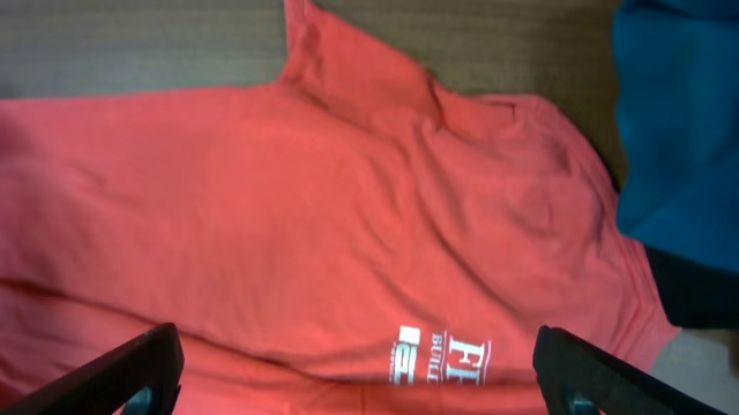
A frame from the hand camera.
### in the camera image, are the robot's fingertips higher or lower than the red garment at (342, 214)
lower

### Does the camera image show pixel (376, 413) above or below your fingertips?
below

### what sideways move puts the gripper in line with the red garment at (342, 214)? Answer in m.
left 0.02 m

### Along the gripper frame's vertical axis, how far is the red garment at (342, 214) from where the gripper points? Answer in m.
down 0.05 m

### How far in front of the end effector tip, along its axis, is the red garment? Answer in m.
0.19 m

